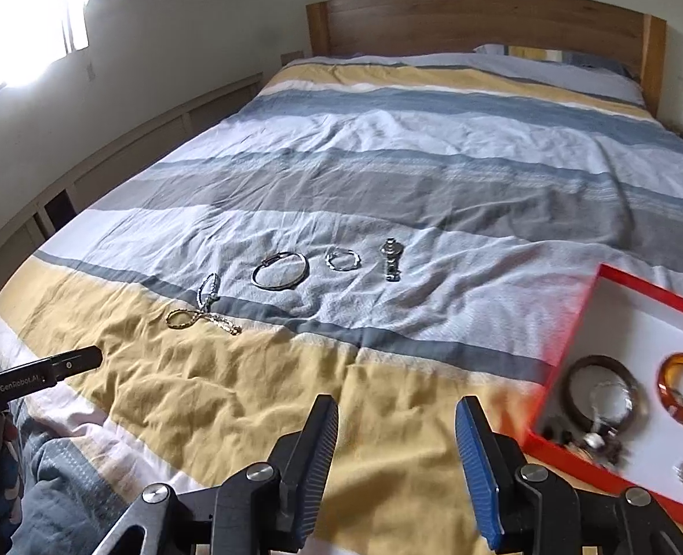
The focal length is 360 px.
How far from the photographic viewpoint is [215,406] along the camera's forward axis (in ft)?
0.939

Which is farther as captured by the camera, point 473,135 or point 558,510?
point 473,135

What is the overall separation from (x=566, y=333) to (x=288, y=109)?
1197 millimetres

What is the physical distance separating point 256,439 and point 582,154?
2.440ft

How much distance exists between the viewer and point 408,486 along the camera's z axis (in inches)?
8.24

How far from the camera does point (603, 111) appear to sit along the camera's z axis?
0.867m

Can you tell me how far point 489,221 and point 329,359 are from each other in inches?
10.79

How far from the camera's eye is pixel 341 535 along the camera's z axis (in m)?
0.198

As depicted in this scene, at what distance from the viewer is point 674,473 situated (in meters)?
0.153

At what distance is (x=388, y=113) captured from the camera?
895mm

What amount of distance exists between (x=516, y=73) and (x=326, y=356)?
142.1 centimetres

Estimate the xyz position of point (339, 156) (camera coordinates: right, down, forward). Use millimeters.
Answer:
(-10, -244, 692)

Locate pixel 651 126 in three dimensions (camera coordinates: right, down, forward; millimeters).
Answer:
(965, -540, 756)

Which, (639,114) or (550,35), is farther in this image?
(550,35)

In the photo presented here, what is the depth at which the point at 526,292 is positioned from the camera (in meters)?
0.325

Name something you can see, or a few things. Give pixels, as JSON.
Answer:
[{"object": "dark bangle", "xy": [609, 388]}]

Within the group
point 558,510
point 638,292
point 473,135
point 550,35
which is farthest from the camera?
point 550,35

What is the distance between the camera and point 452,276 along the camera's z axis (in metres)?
0.369
